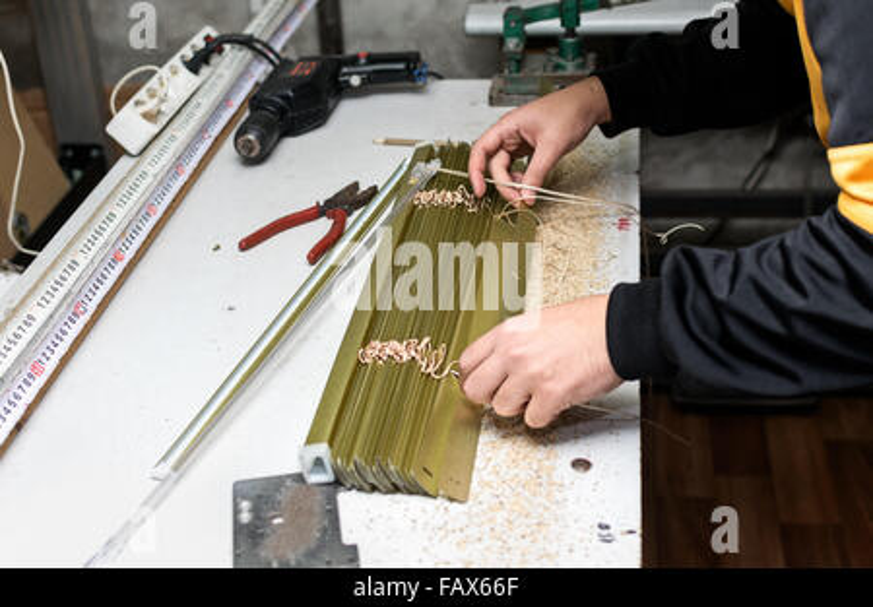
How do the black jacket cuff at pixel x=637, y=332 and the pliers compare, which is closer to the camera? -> the black jacket cuff
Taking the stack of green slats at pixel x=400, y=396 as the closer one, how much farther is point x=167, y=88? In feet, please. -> around 1.6 ft
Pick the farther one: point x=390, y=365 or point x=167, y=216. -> point x=167, y=216
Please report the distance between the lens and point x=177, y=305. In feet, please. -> around 4.6 ft
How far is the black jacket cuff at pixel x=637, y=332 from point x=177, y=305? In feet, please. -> around 1.6 ft
